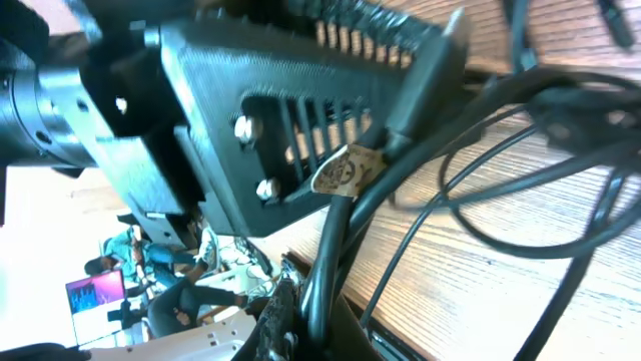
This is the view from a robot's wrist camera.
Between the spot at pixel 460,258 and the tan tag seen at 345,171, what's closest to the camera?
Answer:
tan tag seen at 345,171
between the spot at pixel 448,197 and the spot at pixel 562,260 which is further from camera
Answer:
spot at pixel 448,197
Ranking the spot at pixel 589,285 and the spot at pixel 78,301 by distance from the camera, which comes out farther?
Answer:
spot at pixel 78,301
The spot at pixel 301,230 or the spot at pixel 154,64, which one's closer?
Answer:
spot at pixel 154,64
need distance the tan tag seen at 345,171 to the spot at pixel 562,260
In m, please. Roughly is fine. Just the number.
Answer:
0.30
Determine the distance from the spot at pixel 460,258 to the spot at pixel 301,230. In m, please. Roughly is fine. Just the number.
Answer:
0.32
